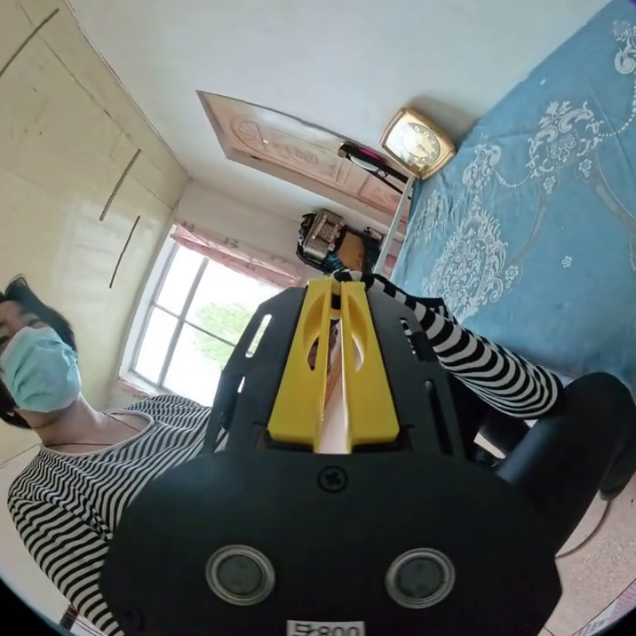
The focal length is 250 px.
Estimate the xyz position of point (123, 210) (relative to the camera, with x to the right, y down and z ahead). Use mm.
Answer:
(-2504, -1261, 2409)

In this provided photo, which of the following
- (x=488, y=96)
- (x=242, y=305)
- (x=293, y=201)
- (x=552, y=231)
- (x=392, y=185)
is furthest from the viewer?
(x=242, y=305)

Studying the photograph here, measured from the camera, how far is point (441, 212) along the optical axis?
3.316 feet

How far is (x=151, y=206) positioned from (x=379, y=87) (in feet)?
11.29

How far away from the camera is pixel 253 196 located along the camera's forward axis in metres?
3.27

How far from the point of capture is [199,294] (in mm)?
3858

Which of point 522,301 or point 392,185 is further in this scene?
point 392,185

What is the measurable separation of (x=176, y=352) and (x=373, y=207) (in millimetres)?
3841

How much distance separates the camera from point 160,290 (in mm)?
3855

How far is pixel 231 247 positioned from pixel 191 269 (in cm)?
92.7

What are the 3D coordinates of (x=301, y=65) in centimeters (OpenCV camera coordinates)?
(-11.7, -134.4, 89.9)

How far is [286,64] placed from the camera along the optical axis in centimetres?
91.7

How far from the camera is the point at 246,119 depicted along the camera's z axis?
1.63 meters

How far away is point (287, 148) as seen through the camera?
192.6cm

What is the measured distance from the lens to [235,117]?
1.64 m

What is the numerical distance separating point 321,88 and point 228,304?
3.35 meters

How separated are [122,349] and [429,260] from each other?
4866 mm

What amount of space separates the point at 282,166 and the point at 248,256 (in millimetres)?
1521

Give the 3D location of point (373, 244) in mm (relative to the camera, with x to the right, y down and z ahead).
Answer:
(678, -890, 2905)

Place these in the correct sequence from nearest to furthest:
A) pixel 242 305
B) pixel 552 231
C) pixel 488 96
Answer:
pixel 552 231
pixel 488 96
pixel 242 305

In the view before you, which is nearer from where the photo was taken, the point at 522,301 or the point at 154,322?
the point at 522,301

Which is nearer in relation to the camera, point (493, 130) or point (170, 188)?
point (493, 130)

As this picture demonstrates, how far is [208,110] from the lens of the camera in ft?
5.18
